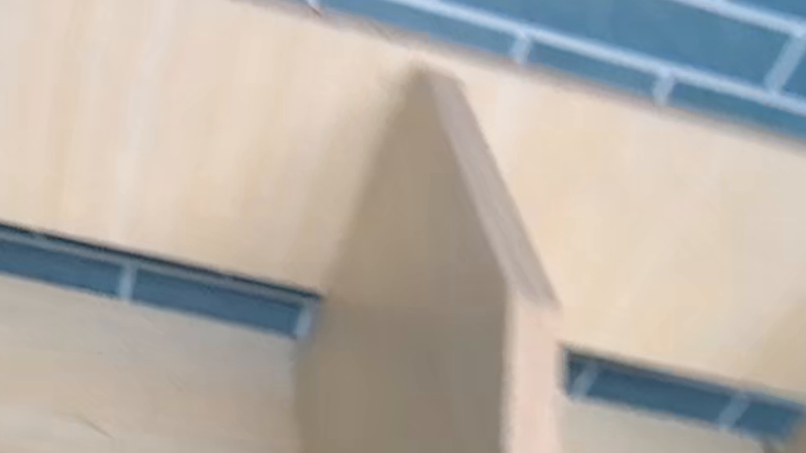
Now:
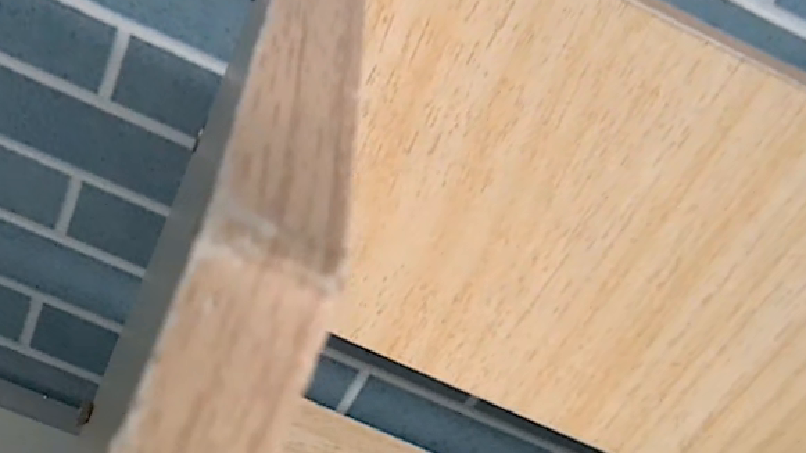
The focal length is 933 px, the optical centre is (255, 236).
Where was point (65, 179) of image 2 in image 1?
out of view
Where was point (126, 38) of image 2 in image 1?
out of view
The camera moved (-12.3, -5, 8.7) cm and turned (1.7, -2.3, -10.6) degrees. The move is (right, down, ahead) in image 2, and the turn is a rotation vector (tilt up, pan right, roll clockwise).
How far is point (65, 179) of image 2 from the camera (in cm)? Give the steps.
Same point in image 1: out of view, so can't triangulate
Estimated depth ~ 48.3 cm
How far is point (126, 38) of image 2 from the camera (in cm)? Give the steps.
Same point in image 1: out of view, so can't triangulate
Estimated depth ~ 44.0 cm
